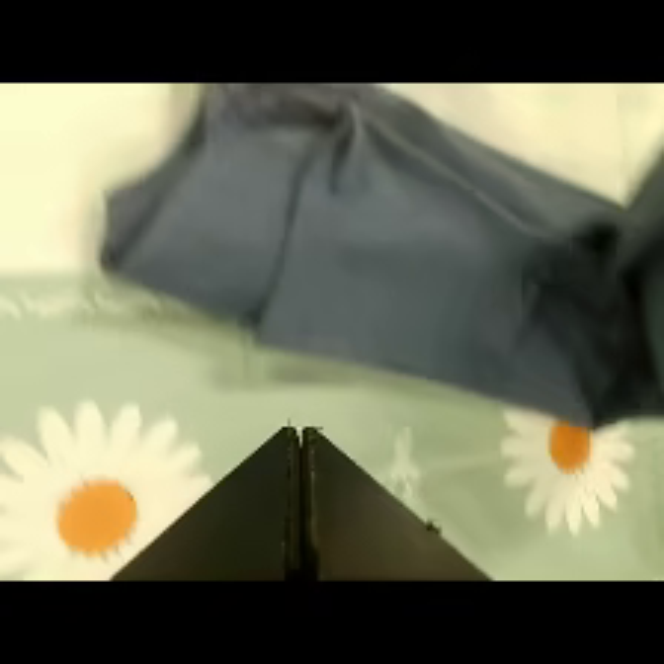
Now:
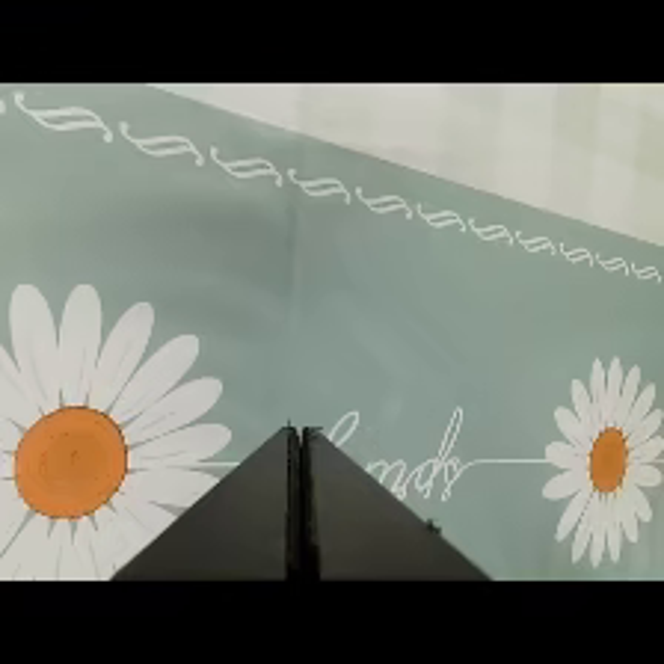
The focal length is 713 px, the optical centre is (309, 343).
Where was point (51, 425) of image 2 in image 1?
[77, 495]
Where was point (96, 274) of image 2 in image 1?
[92, 389]
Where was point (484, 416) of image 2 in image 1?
[432, 429]
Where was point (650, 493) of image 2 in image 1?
[623, 465]
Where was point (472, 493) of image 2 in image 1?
[434, 492]
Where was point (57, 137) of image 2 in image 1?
[50, 306]
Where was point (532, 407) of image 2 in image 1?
[478, 414]
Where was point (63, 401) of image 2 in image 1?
[84, 479]
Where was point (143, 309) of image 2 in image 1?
[130, 406]
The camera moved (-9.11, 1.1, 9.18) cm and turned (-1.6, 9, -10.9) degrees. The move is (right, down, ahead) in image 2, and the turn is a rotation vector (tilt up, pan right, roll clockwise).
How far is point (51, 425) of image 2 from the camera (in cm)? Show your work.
Same point in image 1: (77, 495)
Lens distortion: small
With the camera's turn undone = (77, 495) rotated by (1.6, -9, 10.9) degrees = (-78, 424)
Shift in x = -78 - 51 = -129 px
Pixels from centre = -78 - 309 = -387 px
Depth = (focal length · move right - pixels from centre · move ahead) / shift = (713 · (-9.11) - (-387) · 9.18) / (-129) = (-6495.43 - (-3552.66)) / (-129) = -2942.77 / (-129) = 22.8 cm
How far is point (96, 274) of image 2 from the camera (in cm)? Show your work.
Same point in image 1: (92, 389)
Lens distortion: small
With the camera's turn undone = (92, 389) rotated by (1.6, -9, 10.9) degrees = (-40, 316)
Shift in x = -40 - 96 = -136 px
Pixels from centre = -40 - 309 = -349 px
Depth = (focal length · move right - pixels from centre · move ahead) / shift = (713 · (-9.11) - (-349) · 9.18) / (-136) = (-6495.43 - (-3203.82)) / (-136) = -3291.61 / (-136) = 24.2 cm
